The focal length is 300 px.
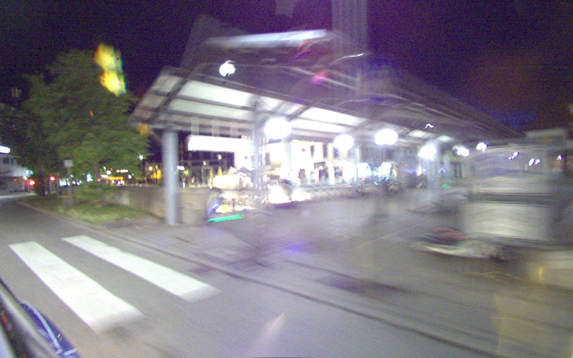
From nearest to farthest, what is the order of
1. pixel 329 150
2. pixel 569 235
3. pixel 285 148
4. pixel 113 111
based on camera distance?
pixel 569 235 < pixel 113 111 < pixel 329 150 < pixel 285 148

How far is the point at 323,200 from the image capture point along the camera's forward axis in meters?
14.4

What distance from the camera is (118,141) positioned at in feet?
37.7

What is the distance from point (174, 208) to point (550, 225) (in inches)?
337

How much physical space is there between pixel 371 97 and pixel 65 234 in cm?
842

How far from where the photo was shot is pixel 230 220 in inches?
361

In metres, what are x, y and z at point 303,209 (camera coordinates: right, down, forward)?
(0.83, 1.15, 11.29)

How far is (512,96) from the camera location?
3.85 m

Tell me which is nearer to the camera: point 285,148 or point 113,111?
point 113,111

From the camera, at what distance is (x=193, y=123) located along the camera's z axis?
10.7 meters

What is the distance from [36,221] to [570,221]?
13.8 meters

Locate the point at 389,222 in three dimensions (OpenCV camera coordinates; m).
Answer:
(2.94, 1.18, 8.17)

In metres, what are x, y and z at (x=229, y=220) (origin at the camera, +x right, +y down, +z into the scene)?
(-1.63, 1.26, 9.15)

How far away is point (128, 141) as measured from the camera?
1336cm

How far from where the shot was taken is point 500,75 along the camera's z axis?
3.87 meters

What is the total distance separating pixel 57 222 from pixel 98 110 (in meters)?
4.45

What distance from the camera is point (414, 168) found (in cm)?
1203

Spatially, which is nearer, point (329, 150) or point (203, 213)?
point (203, 213)

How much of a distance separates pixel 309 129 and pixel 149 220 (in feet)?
29.2

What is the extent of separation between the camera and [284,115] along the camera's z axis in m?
13.4

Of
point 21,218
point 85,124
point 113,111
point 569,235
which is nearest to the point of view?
point 569,235

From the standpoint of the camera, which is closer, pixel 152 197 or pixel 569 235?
pixel 569 235

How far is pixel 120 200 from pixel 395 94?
13743 mm
